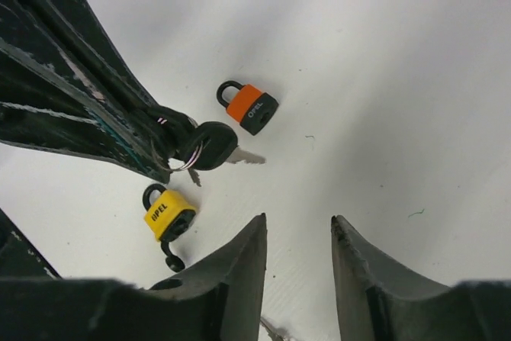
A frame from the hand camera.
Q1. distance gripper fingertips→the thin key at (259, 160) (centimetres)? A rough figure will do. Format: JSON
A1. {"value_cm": 22}

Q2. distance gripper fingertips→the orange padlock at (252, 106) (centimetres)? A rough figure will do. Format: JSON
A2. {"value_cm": 23}

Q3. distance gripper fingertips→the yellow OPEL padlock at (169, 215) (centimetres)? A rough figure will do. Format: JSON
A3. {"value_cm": 24}

